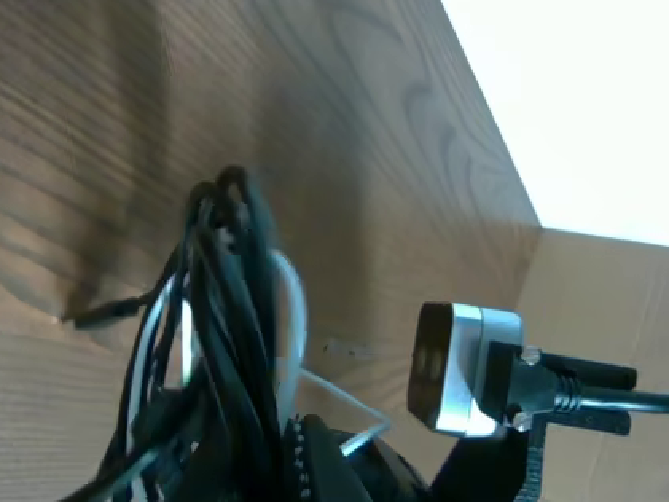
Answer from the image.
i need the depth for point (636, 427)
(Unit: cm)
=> 77.1
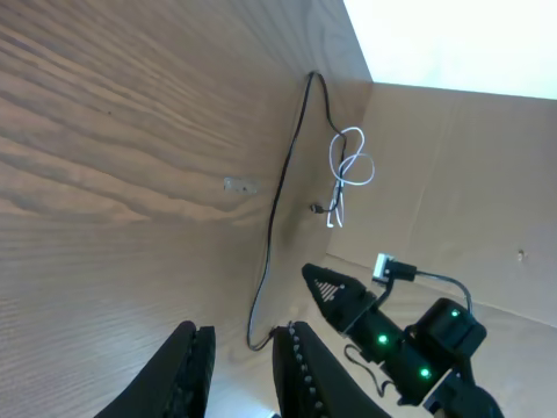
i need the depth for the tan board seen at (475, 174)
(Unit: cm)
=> 79.3
